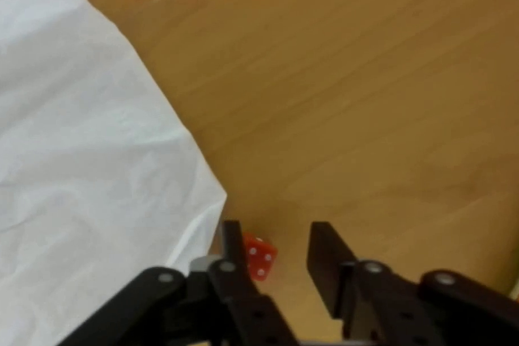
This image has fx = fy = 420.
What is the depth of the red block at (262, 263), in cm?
19.0
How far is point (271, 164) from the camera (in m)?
0.19
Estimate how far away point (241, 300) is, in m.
0.10
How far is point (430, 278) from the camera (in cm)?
12.1
